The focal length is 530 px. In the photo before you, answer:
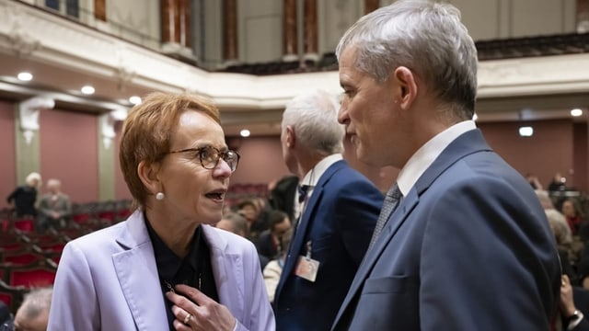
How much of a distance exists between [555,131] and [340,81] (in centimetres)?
1566

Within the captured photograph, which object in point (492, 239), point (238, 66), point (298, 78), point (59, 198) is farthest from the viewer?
point (238, 66)

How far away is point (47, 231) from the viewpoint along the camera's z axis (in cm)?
754

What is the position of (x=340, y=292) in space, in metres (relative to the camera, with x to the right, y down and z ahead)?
(0.15, 0.43, 1.79)

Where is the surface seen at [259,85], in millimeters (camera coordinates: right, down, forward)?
(-914, -2054, 13609)

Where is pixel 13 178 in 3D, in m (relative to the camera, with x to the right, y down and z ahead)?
(-5.78, 0.27, 10.84)

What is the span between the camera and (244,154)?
19.1 meters

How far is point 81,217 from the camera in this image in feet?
31.7

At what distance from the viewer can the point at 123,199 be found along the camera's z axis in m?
13.9

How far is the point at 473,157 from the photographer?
897mm

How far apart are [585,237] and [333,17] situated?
13.4 m

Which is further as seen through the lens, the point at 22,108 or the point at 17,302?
the point at 22,108

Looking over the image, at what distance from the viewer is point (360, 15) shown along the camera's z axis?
648 inches

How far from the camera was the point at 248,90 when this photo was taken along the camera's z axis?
13.5 meters

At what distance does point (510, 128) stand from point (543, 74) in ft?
14.8

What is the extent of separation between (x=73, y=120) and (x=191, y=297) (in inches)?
486

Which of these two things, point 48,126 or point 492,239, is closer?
point 492,239

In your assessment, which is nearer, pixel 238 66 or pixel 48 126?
pixel 48 126

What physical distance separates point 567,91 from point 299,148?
10941 millimetres

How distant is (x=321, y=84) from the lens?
12.6 m

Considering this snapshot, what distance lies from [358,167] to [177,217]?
12.8 m

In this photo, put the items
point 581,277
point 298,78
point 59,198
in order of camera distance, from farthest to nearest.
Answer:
point 298,78
point 59,198
point 581,277

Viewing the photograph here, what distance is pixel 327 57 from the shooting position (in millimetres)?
15656
